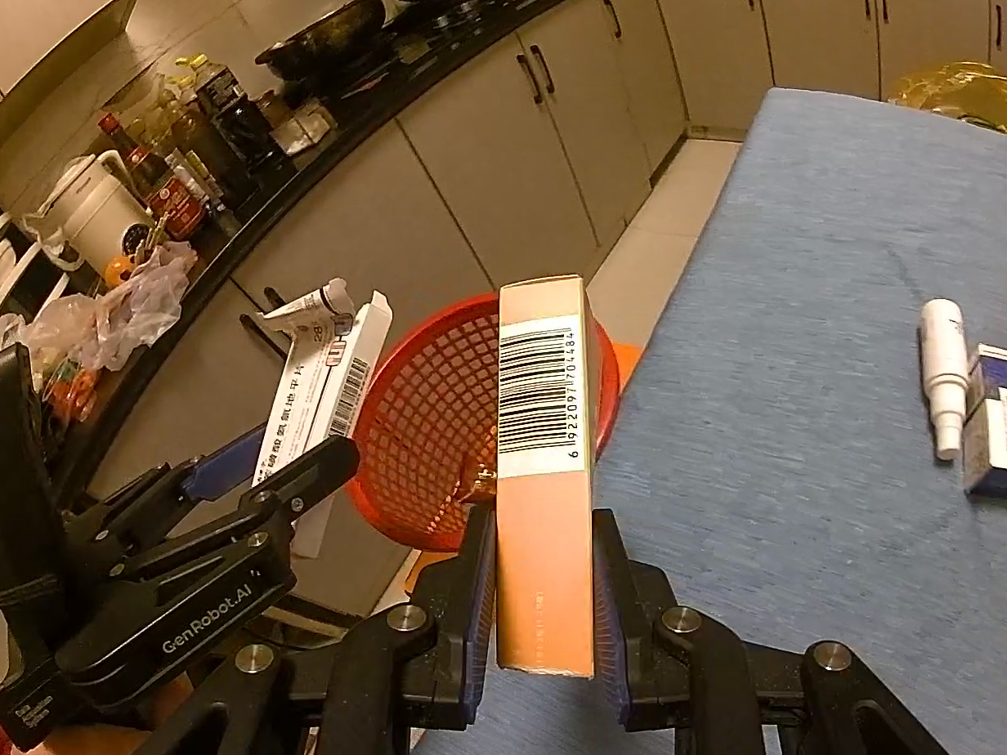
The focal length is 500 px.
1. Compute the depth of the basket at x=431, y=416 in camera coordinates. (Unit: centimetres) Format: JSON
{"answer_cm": 43.9}
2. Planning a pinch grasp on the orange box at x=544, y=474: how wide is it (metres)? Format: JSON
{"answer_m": 0.022}
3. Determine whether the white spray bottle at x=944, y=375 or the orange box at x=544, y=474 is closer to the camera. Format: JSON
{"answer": "orange box"}
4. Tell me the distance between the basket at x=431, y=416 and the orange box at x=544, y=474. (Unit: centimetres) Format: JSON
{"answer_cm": 33.7}
